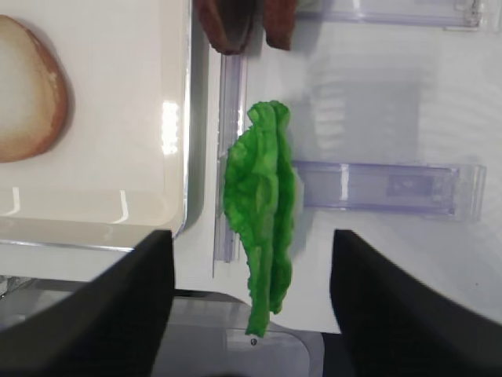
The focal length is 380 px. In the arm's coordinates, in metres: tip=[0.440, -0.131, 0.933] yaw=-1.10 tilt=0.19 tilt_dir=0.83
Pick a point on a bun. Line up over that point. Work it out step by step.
Bun: pixel (34, 104)
Going straight down, the gripper lands at: (256, 223)
Offset right in the image ≈ -0.151 m
Offset up in the image ≈ 0.044 m
Image right, in the arm's axes = (cos(yaw), sin(yaw)) = (cos(-1.10), sin(-1.10)) = (0.454, -0.891)
Image up, in the arm's axes = (-sin(yaw), cos(yaw)) = (0.891, 0.454)
Move = offset right × image right + offset up × image up = -0.151 × (0.454, -0.891) + 0.044 × (0.891, 0.454) = (-0.029, 0.155) m
New position = tip + move = (0.440, -0.131) + (-0.029, 0.155) = (0.411, 0.024) m
Length of the move = √((-0.029)² + 0.155²) = 0.158 m
Lined up to begin with (within 0.02 m)? 0.158 ≥ 0.02, so no
